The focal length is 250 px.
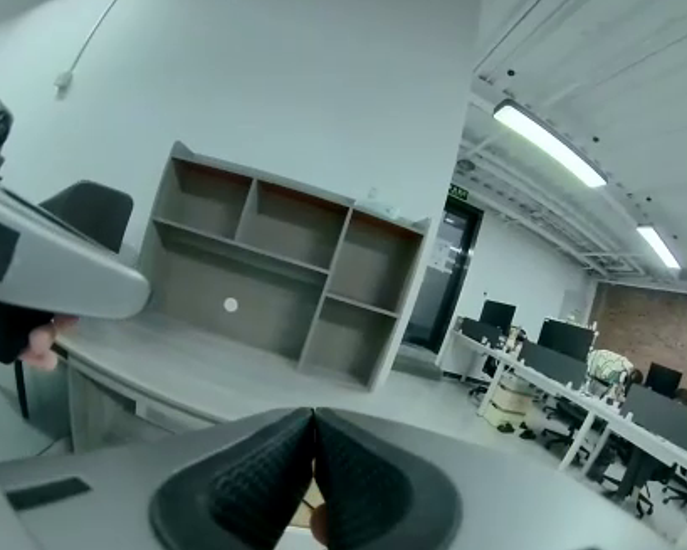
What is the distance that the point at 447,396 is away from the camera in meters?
2.833

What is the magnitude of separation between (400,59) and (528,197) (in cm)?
312.4

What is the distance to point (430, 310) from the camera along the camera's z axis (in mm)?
3694

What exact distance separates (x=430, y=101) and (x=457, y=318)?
10.592 ft

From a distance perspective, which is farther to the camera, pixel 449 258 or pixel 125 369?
pixel 449 258

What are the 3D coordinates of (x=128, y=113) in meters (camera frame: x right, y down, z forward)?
(-0.886, -0.702, 0.747)

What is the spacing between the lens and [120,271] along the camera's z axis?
8.0 centimetres

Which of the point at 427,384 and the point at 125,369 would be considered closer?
the point at 125,369

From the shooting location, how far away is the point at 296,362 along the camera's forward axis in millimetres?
856

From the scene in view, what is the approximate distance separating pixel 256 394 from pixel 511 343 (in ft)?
9.915

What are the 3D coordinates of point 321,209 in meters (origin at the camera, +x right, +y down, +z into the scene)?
(-0.075, -0.232, 0.875)

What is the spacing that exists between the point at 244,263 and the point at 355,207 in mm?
430

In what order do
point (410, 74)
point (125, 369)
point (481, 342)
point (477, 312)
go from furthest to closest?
point (477, 312) > point (481, 342) > point (410, 74) > point (125, 369)

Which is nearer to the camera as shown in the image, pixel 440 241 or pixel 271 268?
pixel 271 268

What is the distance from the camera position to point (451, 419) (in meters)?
2.228

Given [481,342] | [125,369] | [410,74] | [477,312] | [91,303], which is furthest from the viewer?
[477,312]

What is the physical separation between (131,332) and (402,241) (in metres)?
0.950

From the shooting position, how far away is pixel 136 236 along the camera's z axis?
0.791m

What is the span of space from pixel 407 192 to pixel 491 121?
1930 millimetres

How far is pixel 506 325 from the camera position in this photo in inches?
107.84

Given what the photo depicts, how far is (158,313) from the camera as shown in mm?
798

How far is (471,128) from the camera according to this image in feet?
7.274

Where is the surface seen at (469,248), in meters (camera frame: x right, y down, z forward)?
(1.906, -0.414, 3.655)
